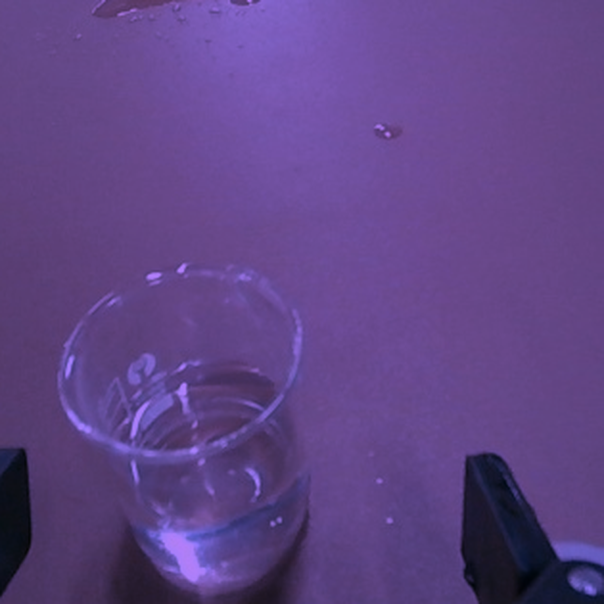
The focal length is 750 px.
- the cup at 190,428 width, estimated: 54 millimeters
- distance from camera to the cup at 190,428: 200 millimeters
